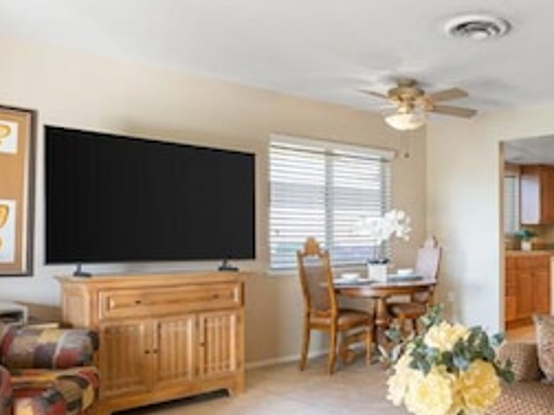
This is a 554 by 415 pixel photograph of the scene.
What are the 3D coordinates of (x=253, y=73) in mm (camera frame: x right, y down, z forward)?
(-118, -1022, 4797)

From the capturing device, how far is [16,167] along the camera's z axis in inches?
167

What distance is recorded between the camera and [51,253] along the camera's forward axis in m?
4.08

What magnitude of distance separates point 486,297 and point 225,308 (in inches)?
106

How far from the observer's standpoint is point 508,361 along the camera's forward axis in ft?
8.88

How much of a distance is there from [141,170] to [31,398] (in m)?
1.89

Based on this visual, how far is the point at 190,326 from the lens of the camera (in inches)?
167

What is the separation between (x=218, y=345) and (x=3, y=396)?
1.75 m

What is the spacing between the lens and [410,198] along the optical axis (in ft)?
20.2

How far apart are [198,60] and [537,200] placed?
16.8ft

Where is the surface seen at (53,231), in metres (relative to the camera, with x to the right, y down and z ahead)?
(-1.30, 0.16, 4.09)

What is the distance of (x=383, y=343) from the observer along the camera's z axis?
17.6ft

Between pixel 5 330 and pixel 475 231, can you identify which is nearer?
pixel 5 330

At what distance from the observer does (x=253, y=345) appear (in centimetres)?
517

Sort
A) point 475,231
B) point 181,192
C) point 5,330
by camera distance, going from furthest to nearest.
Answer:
point 475,231, point 181,192, point 5,330

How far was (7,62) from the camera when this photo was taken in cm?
427

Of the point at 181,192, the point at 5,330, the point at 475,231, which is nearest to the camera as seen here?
the point at 5,330

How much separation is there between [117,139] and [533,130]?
354 centimetres

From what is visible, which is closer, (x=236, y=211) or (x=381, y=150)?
(x=236, y=211)

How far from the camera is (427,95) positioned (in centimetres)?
440

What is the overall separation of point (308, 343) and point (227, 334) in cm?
108

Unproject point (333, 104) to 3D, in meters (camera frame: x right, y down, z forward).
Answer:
(0.57, -0.96, 5.62)
